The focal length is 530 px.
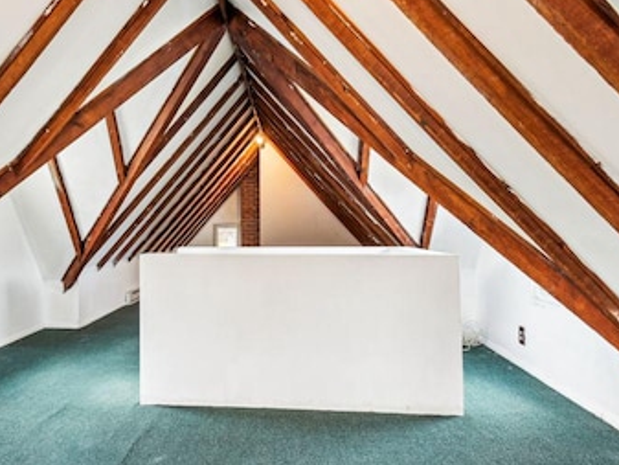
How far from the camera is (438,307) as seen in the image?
4387 millimetres

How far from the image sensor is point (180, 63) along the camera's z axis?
4300mm

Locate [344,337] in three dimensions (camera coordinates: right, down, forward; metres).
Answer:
(0.25, 0.83, 4.38)

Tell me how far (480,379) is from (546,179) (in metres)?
3.46

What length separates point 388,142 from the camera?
143 inches

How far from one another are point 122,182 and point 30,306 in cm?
278

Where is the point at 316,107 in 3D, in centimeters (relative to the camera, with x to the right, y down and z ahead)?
(4, -113, 486)

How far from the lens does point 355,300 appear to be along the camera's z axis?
4.36 m

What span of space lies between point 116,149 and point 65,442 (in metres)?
2.43

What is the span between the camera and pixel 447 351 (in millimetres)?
4389

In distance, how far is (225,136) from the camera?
7019mm

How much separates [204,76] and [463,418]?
362 centimetres

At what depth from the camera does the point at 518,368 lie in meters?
5.74

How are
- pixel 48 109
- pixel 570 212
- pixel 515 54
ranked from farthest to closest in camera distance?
pixel 48 109
pixel 570 212
pixel 515 54

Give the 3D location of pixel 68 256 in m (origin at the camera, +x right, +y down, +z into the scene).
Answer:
(-3.00, 0.30, 6.28)

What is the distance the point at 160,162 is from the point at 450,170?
3.23 meters

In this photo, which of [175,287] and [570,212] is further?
[175,287]

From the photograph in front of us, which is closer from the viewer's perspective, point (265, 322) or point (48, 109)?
point (48, 109)

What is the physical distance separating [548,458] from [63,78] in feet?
12.5

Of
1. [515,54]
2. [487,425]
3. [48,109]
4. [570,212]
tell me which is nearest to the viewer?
[515,54]

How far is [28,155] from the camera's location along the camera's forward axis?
134 inches

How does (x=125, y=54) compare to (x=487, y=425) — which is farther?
(x=487, y=425)

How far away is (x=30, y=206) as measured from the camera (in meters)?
5.69
